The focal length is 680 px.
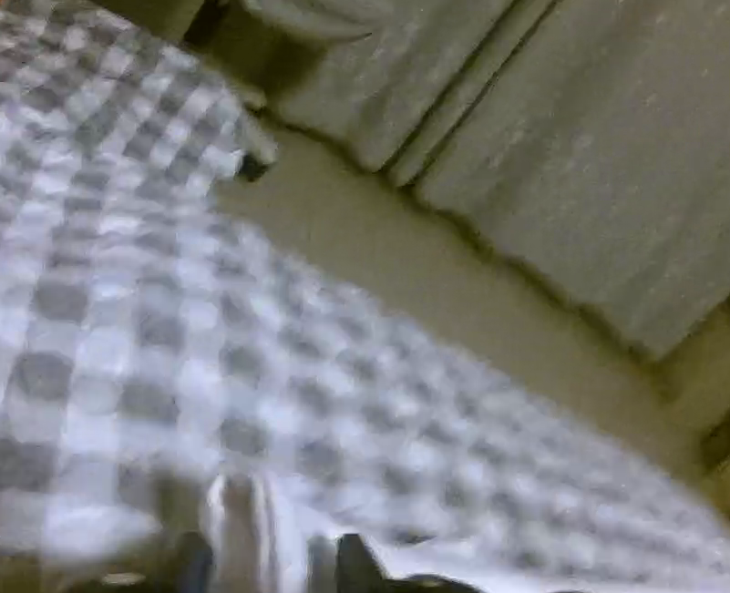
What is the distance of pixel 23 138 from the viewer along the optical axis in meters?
0.28

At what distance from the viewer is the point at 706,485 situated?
1.84 metres

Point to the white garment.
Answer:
[255,569]

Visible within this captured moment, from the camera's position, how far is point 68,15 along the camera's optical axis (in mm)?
405

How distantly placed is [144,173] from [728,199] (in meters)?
2.01

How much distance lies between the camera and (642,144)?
1786 millimetres

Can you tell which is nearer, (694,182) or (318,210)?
(318,210)

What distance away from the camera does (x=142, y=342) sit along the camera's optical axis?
0.20m

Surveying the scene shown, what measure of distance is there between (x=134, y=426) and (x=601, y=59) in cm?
177.3

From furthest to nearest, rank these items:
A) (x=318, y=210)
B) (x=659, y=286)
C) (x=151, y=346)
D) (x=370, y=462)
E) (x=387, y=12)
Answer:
(x=659, y=286) > (x=318, y=210) > (x=387, y=12) > (x=370, y=462) > (x=151, y=346)

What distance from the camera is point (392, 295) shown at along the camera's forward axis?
1.38 metres

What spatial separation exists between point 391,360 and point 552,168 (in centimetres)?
163.0

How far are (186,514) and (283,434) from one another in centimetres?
6.1

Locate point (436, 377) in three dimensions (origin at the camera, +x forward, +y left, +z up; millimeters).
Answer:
(331, -35, -39)

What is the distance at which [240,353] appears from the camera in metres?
0.23

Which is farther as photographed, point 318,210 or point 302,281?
point 318,210

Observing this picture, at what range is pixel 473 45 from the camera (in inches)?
64.66

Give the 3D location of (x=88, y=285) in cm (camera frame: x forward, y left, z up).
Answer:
(20.6, 8.8, 0.5)
